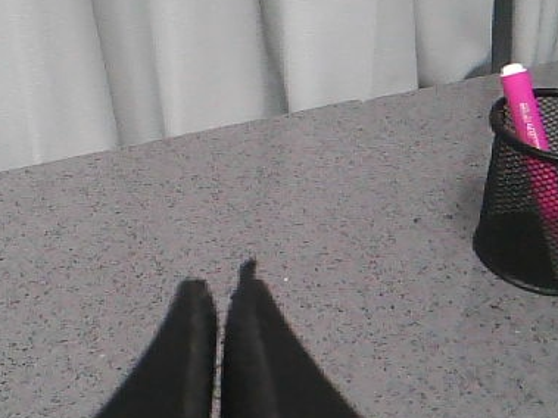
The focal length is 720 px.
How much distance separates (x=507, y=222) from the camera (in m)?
0.45

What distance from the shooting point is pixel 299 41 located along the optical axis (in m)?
0.61

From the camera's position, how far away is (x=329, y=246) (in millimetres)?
490

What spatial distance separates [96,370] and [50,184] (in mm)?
189

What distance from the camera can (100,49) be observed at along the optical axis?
538mm

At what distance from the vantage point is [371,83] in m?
0.65

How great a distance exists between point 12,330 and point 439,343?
24.3cm

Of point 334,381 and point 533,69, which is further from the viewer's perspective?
point 533,69

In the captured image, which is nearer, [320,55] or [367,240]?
[367,240]

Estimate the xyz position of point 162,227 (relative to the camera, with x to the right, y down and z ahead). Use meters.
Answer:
(-0.081, 0.013, 0.503)

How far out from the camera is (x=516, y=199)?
43.7 centimetres

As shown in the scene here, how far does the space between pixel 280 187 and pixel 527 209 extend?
17.9cm

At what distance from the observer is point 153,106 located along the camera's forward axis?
0.60 meters

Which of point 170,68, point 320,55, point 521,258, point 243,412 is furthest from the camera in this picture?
point 320,55

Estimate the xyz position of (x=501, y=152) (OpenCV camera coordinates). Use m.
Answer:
(0.127, -0.033, 0.429)

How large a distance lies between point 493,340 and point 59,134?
342 mm

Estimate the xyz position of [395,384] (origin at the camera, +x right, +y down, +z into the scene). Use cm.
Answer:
(6.0, 9.1, 40.1)

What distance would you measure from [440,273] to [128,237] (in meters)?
0.20

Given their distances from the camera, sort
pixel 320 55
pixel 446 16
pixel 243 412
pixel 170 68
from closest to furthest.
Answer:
1. pixel 243 412
2. pixel 170 68
3. pixel 320 55
4. pixel 446 16

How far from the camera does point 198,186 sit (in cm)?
54.4

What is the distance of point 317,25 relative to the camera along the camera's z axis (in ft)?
1.97

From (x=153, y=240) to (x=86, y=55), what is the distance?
6.02 inches

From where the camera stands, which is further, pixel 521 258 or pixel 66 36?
pixel 66 36
